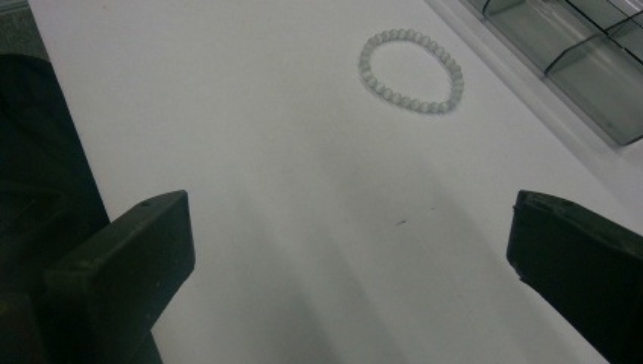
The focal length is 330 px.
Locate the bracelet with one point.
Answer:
[411, 72]

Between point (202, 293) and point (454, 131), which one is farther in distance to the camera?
point (454, 131)

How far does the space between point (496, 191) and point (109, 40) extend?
240mm

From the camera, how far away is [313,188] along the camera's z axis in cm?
16.8

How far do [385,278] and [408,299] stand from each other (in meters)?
0.01

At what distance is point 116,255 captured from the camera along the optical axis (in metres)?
0.06

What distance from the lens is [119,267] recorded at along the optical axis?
61 millimetres

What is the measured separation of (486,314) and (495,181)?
0.07 meters

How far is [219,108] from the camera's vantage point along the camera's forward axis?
0.602ft

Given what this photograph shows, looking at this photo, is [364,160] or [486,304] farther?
[364,160]

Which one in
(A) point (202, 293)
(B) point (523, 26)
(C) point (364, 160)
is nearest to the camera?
(A) point (202, 293)

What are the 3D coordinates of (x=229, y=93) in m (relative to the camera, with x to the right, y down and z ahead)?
(-0.052, -0.050, 0.188)

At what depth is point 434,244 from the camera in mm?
161

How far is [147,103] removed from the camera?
0.18 metres

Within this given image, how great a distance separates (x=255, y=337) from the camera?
0.456 ft

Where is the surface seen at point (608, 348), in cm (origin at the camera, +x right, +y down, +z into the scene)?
(5.8, 3.4, 6.6)

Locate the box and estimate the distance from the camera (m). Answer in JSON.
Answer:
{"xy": [577, 52], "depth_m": 0.218}

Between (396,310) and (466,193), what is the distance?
7.2cm

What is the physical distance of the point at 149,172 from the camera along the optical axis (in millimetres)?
165
